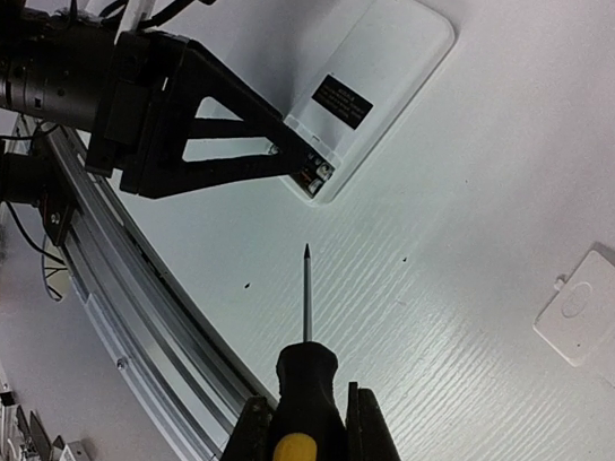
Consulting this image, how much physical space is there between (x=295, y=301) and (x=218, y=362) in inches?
3.34

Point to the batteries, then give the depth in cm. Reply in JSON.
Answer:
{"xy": [321, 173], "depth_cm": 21.8}

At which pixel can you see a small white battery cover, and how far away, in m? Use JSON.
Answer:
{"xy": [585, 305], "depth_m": 0.152}

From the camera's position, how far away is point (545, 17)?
0.163 metres

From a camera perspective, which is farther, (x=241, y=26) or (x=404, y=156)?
(x=241, y=26)

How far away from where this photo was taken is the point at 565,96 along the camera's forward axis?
16.0cm

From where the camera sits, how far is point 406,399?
0.200 m

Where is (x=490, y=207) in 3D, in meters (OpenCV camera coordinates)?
(0.092, -0.011, 0.182)

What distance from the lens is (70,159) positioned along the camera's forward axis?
0.406 meters

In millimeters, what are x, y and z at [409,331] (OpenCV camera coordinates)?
(55, 55, 202)

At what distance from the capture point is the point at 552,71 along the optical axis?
0.163 metres

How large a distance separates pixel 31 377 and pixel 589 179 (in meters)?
0.711

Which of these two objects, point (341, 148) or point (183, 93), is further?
point (341, 148)

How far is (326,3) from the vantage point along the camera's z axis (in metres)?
0.236

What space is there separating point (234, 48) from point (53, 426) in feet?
1.825

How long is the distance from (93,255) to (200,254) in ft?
0.511

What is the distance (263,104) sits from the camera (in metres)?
0.188

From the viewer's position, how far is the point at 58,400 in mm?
419

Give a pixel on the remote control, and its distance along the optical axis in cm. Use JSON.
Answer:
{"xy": [375, 85], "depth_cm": 19.8}

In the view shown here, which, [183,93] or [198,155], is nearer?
[183,93]

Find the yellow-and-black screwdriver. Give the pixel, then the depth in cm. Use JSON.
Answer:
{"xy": [305, 377], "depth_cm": 9.5}
